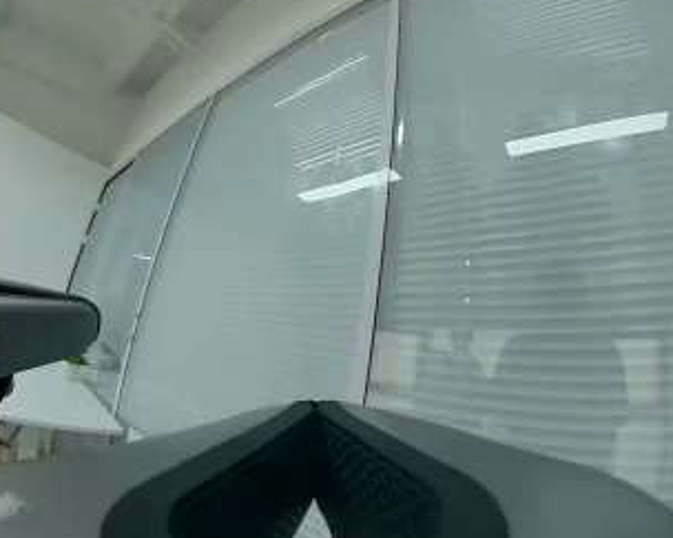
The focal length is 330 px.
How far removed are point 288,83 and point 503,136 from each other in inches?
32.89

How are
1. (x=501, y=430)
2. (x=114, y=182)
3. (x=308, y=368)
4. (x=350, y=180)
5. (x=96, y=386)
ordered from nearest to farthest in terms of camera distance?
(x=501, y=430) → (x=308, y=368) → (x=350, y=180) → (x=96, y=386) → (x=114, y=182)

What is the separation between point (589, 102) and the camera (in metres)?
0.450

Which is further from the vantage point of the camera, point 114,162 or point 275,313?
point 114,162

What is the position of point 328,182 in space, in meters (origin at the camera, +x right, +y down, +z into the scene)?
(-0.018, -0.206, 0.780)

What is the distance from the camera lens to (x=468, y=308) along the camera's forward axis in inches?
19.71

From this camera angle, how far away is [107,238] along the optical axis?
77.59 inches

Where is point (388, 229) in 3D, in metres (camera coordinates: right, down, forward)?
(0.101, -0.077, 0.638)

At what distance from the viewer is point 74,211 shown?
2.494 meters

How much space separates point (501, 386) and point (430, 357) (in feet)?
0.383

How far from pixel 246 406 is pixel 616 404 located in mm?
672

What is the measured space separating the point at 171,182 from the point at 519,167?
147.1cm

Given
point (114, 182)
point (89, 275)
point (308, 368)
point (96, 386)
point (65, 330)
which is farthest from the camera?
point (114, 182)

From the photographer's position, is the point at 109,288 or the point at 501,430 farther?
the point at 109,288

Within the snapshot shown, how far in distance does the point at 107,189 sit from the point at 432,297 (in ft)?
10.135

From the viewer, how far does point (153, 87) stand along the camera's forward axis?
2772 mm

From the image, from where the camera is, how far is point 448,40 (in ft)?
2.254

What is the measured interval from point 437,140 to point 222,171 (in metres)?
0.816

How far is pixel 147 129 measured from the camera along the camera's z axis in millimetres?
2215

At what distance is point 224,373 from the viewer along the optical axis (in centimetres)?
79.0

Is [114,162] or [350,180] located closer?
[350,180]

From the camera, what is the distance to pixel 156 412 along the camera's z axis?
0.928 metres

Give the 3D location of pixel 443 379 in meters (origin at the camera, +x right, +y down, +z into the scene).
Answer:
(0.164, 0.170, 0.491)
